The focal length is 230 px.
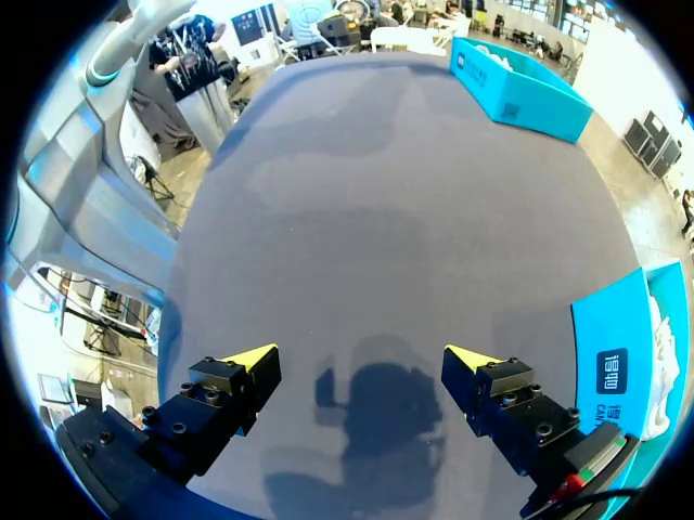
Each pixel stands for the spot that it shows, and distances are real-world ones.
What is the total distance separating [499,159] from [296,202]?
0.357m

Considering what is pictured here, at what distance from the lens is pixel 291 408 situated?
0.214 m

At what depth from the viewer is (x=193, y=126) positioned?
102.4 centimetres

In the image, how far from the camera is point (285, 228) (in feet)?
0.999

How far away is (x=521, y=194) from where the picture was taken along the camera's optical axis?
29.3cm

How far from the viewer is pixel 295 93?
0.485 meters

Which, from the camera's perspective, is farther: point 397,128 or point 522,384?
point 397,128

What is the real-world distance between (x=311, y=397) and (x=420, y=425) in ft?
0.404

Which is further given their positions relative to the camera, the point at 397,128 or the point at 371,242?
the point at 397,128

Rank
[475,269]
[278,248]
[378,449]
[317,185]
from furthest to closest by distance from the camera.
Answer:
1. [317,185]
2. [278,248]
3. [475,269]
4. [378,449]

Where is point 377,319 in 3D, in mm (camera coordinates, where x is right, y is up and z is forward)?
(17, -58, 247)

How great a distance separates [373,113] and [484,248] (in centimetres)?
35.1

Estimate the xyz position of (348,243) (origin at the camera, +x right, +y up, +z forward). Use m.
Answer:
(-0.017, 0.029, 0.286)

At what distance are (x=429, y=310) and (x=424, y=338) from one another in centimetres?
3.2

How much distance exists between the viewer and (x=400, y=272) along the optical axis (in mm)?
265

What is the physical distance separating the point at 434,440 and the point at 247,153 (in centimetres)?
57.0

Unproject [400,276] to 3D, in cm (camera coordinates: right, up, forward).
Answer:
(4.5, -1.2, 26.3)

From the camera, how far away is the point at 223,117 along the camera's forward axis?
119.0cm

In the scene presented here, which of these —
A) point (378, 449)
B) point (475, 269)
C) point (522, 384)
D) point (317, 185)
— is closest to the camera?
point (522, 384)

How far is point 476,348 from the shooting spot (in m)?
0.222

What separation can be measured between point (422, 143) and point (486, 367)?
0.378 m

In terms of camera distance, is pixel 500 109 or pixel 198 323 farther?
pixel 500 109

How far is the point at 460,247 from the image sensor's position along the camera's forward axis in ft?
0.882
